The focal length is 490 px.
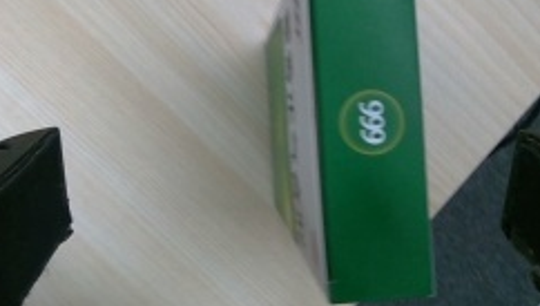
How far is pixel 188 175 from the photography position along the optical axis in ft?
0.85

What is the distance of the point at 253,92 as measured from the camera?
0.26m

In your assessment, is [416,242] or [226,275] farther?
[226,275]

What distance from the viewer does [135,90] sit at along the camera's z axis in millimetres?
252

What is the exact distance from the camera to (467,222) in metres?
0.98

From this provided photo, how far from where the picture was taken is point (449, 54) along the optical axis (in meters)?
0.28

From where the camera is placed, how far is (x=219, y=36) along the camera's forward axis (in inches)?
10.13

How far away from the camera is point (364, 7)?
12.2cm

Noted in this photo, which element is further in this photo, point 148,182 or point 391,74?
point 148,182

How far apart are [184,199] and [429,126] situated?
0.14 meters

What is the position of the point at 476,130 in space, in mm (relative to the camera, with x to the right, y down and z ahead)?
(117, -13, 283)

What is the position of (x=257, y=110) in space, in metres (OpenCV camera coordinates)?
(-0.007, -0.023, 0.263)

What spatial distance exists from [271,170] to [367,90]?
0.15 m

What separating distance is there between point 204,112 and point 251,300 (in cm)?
10.5

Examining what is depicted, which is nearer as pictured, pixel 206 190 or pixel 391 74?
pixel 391 74

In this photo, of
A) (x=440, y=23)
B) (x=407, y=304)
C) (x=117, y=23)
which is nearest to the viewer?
(x=117, y=23)

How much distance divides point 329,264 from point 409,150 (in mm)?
35

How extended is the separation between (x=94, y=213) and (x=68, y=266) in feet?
0.10

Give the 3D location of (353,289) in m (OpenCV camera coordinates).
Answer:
(0.021, 0.034, 0.125)

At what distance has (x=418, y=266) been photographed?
0.13 meters

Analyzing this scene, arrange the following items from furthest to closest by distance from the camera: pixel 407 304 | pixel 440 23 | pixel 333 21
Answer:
pixel 407 304, pixel 440 23, pixel 333 21

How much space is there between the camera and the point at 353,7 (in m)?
0.12

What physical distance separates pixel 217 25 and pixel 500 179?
2.891 ft
